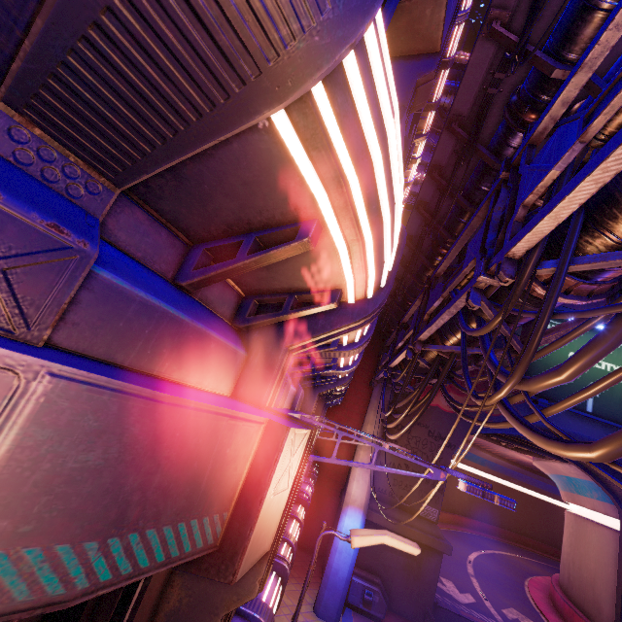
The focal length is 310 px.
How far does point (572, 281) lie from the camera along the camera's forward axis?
4543 mm

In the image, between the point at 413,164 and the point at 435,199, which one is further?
the point at 413,164

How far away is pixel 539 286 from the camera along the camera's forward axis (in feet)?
15.9

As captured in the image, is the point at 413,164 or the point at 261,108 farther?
the point at 413,164

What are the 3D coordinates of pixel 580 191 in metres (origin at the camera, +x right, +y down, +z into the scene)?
(2.73, -1.21, 3.15)

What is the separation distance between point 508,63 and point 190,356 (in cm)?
799

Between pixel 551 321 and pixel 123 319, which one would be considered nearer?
pixel 123 319

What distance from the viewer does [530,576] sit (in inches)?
1314

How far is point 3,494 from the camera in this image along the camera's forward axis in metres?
0.79

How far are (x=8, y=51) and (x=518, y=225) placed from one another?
5.41 meters

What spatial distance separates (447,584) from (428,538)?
10.6 meters

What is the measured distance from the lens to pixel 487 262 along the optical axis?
5023mm

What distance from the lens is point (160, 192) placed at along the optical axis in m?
1.45

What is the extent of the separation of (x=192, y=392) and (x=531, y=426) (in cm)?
466

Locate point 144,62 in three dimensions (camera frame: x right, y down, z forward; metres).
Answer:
(-0.48, -0.71, 0.90)

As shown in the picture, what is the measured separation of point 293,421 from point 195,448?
101 centimetres

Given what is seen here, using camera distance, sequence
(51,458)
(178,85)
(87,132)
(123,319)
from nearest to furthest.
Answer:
(51,458) < (178,85) < (87,132) < (123,319)

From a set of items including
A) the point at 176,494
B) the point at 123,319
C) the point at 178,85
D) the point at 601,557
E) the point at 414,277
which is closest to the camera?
the point at 178,85

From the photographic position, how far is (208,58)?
2.86 feet

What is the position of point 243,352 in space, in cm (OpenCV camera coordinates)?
(-51, 31, 235)

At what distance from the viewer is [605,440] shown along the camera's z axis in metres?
2.99

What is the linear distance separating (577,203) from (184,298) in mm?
3988

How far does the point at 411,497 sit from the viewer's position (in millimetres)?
17797
